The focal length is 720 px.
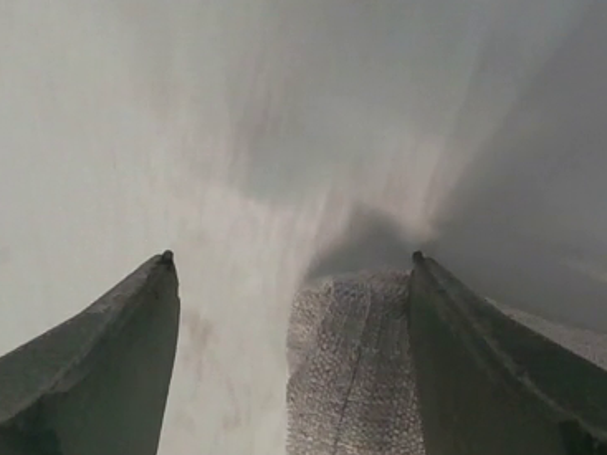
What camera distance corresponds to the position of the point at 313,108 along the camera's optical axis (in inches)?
5.57

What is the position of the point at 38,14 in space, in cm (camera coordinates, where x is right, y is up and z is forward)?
(-5.8, 4.7, 15.4)

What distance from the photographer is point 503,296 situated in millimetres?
149

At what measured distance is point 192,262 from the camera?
177 millimetres

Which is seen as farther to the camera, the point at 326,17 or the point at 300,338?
the point at 300,338

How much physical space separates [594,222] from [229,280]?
8.5 cm

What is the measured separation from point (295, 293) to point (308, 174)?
0.109 feet

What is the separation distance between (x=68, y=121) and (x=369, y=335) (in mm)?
86

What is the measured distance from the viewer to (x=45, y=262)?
199 mm

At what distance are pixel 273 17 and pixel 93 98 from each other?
5.1cm

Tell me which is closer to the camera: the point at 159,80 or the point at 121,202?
the point at 159,80

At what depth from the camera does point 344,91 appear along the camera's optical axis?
137 mm

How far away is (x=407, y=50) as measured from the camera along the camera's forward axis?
128 mm

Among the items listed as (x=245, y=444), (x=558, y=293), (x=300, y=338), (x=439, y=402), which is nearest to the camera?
(x=439, y=402)

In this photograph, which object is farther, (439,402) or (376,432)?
(376,432)

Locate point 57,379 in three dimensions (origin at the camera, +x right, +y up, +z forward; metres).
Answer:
(-0.029, -0.018, 0.083)

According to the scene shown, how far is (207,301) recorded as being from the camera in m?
0.18

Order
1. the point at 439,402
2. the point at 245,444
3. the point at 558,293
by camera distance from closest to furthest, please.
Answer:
the point at 439,402 < the point at 558,293 < the point at 245,444

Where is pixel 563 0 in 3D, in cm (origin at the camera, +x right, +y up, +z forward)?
(4.2, 3.7, 11.3)

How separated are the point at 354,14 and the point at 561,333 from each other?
77mm

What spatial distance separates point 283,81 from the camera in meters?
0.14

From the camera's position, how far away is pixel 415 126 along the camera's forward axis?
0.14 m

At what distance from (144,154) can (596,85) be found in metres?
0.10
